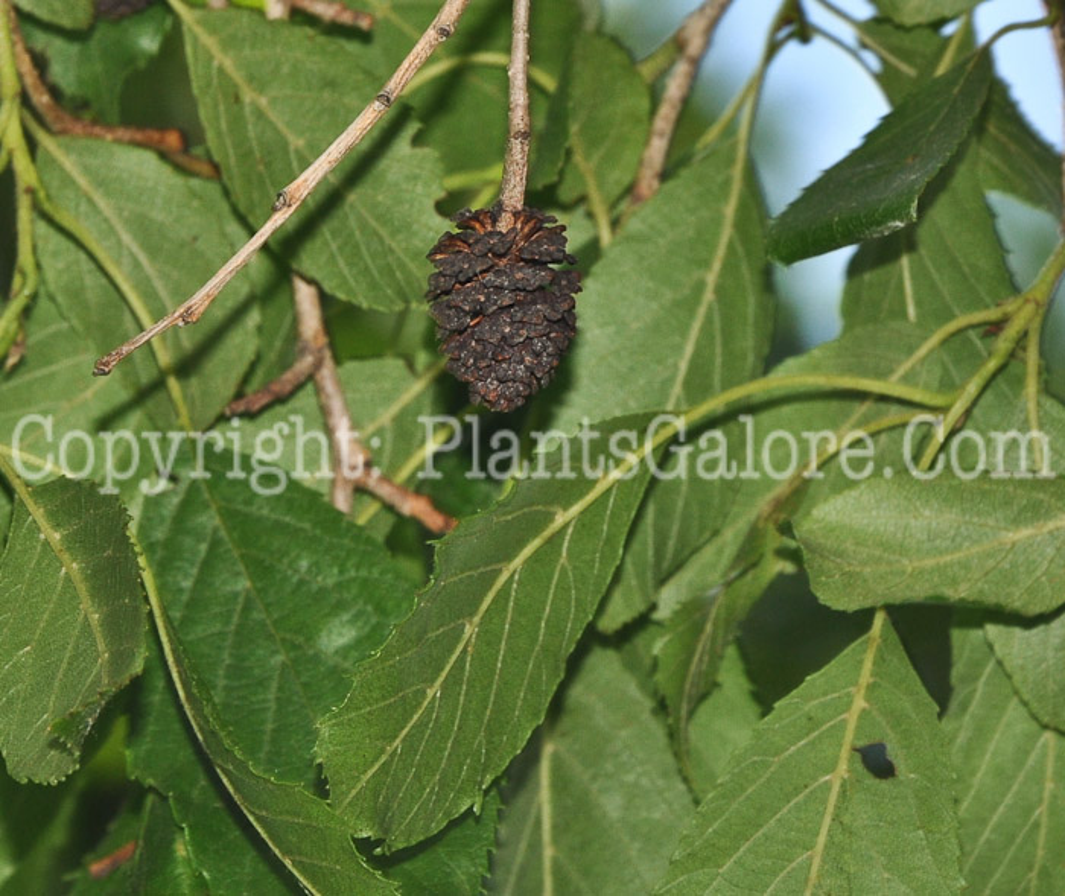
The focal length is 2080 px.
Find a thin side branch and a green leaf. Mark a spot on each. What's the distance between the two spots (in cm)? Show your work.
Thin side branch: at (344, 434), depth ≈ 22.1 cm
Green leaf: at (671, 347), depth ≈ 21.9 cm
Offset in the image plane ≈ 3.6 cm
Depth offset = 22.1 - 21.9 = 0.2 cm
Total distance = √(offset in the image plane² + depth offset²) = √(3.6² + 0.2²) = 3.6 cm
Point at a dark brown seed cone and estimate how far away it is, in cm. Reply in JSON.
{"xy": [502, 303], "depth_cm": 18.5}
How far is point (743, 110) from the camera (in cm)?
23.7
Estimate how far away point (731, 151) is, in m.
0.23
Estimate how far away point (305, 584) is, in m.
0.21
